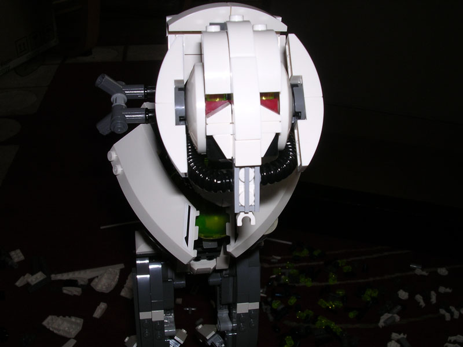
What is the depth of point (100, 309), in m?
0.598
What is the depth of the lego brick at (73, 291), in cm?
63.0
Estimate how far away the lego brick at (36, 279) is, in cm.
64.8
